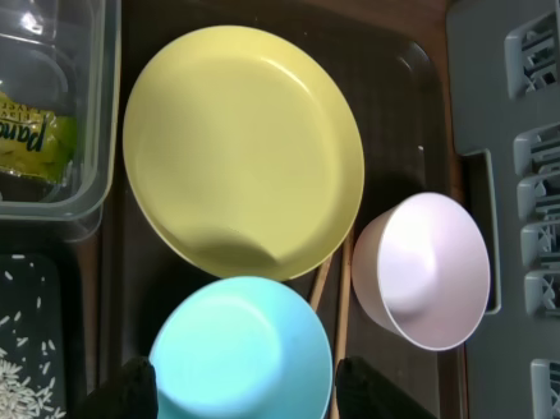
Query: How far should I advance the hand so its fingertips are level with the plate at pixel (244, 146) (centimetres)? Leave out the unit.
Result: 23.5
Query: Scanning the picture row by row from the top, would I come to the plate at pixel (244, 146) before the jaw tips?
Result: yes
